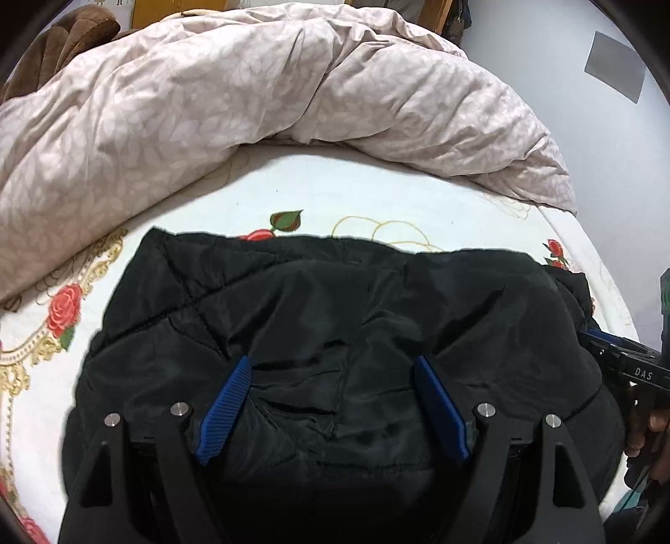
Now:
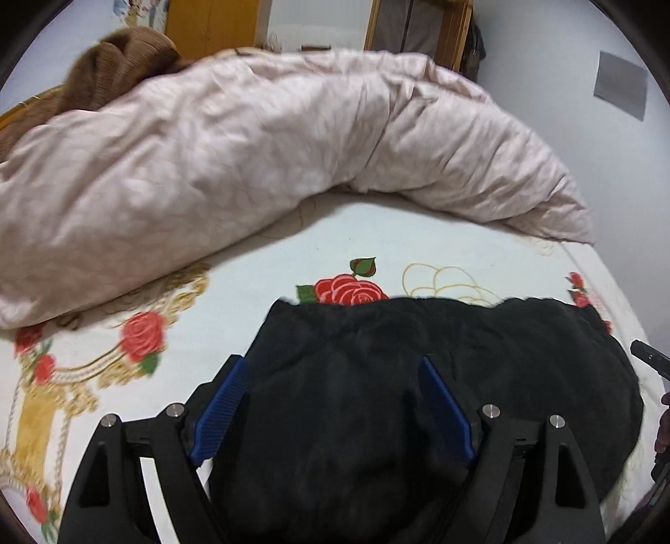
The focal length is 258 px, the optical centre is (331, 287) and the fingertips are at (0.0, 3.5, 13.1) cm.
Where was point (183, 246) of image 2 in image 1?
[97, 213]
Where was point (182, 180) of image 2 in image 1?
[88, 145]
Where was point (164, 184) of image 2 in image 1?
[73, 153]
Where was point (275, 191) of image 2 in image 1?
[187, 144]
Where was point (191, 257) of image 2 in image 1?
[109, 224]
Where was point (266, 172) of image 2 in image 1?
[177, 124]
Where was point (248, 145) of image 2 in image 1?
[154, 99]
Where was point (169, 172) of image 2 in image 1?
[78, 140]
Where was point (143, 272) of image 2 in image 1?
[63, 245]
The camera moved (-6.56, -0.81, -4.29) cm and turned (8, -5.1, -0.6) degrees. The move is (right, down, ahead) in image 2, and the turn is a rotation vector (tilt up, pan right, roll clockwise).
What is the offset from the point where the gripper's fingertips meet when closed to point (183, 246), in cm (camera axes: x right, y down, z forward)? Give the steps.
Same point in image 1: (97, 213)
Lens distortion: too large to triangulate
Estimated depth ~ 25.2 cm
Right of the camera ~ -16.5 cm
Down from the camera ~ -4.6 cm
From the fingertips = (right, down, depth) - fingertips = (-16.5, -4.6, 25.2) - (0.0, 3.5, 13.1) = (-16.5, -8.1, 12.1) cm
Between the fingers? no
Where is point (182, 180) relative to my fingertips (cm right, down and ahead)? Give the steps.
Same point in image 1: (88, 145)
Lens distortion: too large to triangulate
Estimated depth ~ 21.0 cm
Right of the camera ~ -14.9 cm
Down from the camera ~ -10.8 cm
From the fingertips = (right, down, depth) - fingertips = (-14.9, -10.8, 21.0) - (0.0, 3.5, 13.1) = (-14.9, -14.3, 7.9) cm
Between the fingers? no
